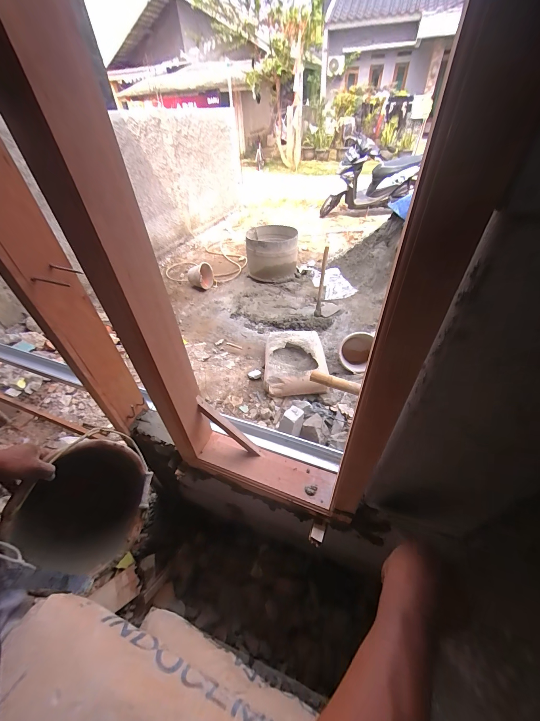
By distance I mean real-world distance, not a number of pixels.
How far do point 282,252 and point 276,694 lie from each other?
276.4 cm

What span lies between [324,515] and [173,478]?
2.249 ft

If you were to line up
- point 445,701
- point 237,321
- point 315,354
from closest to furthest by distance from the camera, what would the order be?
point 445,701 → point 315,354 → point 237,321

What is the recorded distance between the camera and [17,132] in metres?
0.302

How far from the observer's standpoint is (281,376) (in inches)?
68.19

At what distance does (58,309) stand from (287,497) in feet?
2.276

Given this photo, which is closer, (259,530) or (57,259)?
(57,259)

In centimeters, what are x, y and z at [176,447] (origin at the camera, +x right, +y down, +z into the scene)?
(-27.7, 25.7, 80.3)

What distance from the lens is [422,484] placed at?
0.492 meters

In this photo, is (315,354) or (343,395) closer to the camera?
(343,395)

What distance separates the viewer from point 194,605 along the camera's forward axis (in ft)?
3.149

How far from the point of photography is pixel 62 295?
0.574 m

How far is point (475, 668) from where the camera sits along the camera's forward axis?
0.453m

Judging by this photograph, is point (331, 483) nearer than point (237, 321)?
Yes

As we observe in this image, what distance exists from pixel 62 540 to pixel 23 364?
2.934 feet

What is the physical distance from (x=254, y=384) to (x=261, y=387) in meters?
0.056

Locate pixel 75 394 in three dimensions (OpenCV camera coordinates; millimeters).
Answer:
(-1209, 211, 1695)

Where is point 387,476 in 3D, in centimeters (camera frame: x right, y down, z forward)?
(22.6, 22.3, 52.2)

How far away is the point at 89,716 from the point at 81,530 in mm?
402

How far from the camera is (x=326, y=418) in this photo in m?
1.595

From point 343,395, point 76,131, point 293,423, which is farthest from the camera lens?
point 343,395

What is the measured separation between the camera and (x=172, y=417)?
26.35 inches

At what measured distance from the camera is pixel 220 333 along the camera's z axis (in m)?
2.400
